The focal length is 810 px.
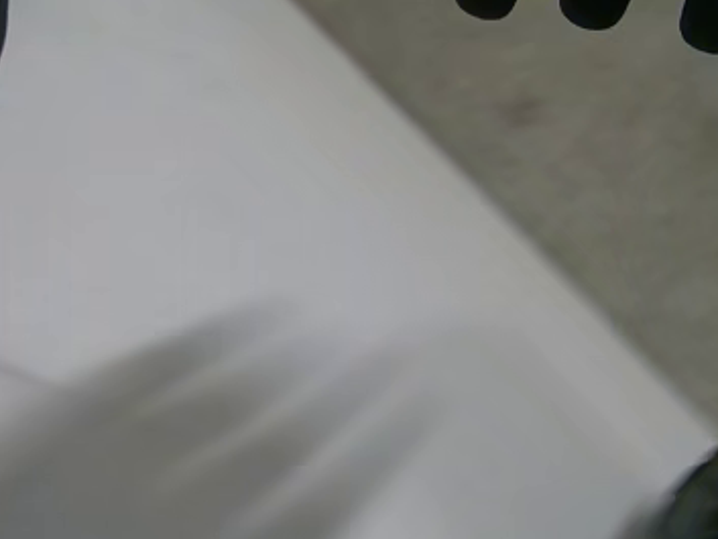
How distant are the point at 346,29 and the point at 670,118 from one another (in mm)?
279

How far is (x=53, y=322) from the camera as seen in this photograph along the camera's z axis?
25.1cm

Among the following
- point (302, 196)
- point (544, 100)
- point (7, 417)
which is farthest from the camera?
point (544, 100)

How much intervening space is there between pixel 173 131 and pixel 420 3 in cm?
35.2

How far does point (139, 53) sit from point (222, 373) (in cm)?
21.6

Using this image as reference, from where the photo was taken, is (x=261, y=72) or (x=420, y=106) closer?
(x=261, y=72)

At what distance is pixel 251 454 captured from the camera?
267mm

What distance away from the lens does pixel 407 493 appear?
0.308 meters

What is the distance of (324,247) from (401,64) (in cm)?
32.9

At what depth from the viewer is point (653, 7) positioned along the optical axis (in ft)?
1.971

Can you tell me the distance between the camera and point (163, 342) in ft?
0.911

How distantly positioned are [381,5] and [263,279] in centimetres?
41.2

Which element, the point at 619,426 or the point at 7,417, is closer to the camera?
the point at 7,417

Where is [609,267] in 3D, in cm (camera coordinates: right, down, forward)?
(20.1, -0.1, 65.0)

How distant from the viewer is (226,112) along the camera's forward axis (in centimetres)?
44.6

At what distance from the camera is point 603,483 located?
0.428m

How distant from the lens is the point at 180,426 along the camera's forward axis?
0.255 m

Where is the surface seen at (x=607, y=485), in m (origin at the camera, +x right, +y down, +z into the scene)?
(0.133, 0.116, 0.430)

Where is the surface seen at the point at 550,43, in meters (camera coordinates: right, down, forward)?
(0.149, -0.177, 0.636)

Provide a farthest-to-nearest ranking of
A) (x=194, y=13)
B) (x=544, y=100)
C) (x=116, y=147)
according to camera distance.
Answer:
(x=544, y=100) → (x=194, y=13) → (x=116, y=147)

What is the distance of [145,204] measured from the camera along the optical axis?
12.96 inches

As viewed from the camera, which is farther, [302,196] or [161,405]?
[302,196]

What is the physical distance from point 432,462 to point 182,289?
126mm
